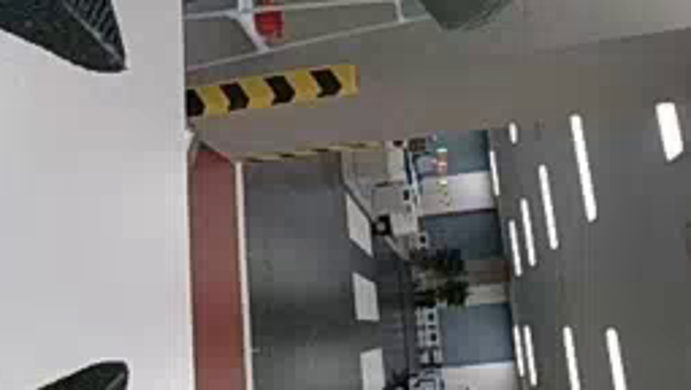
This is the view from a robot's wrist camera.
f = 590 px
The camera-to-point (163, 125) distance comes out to 0.59 m.
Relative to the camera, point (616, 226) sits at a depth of 5.57 m.
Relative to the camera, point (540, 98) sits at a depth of 2.62 m.
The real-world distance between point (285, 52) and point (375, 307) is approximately 6.42 m.
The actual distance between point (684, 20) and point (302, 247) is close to 3.14 m.
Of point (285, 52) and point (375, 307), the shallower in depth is point (285, 52).
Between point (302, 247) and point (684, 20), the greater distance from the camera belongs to point (302, 247).
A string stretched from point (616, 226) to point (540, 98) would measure 3.50 m.
